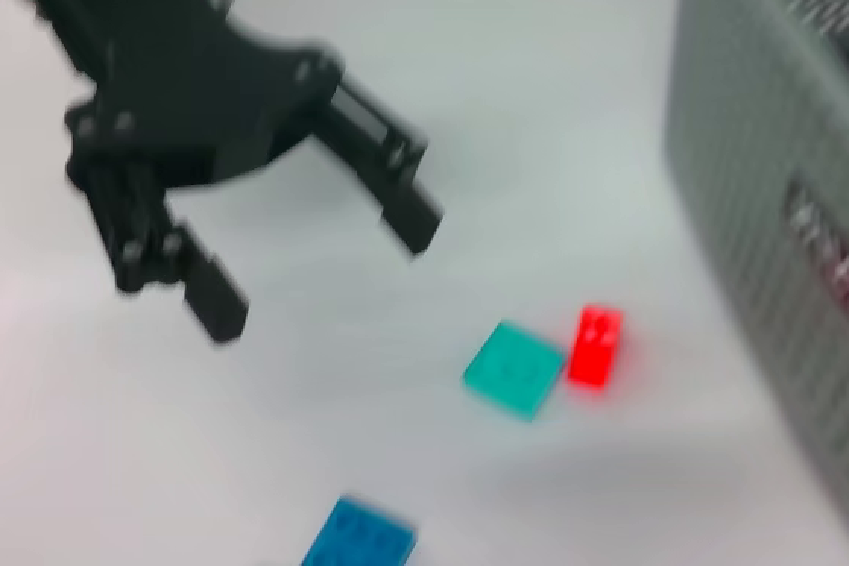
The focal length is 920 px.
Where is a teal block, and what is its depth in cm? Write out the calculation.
Position in the image: (517, 367)
Edge pixels: (480, 350), (551, 388)
Apparent size = sqrt((551 - 480)**2 + (388 - 350)**2) = 81 px
True size ~ 3.1 cm
Distance from the camera = focal length * true size / apparent size = 920 * 3.1 / 81 = 35.2 cm
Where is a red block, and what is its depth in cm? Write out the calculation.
Position in the image: (594, 349)
Edge pixels: (586, 385), (604, 308)
Apparent size = sqrt((604 - 586)**2 + (385 - 308)**2) = 79 px
True size ~ 3.0 cm
Distance from the camera = focal length * true size / apparent size = 920 * 3.0 / 79 = 34.9 cm
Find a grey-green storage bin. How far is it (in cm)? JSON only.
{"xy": [796, 175], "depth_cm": 28.4}
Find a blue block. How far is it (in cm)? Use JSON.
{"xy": [359, 536], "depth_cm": 32.1}
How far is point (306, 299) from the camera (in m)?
0.401
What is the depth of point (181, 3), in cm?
29.3
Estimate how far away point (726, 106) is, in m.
0.328
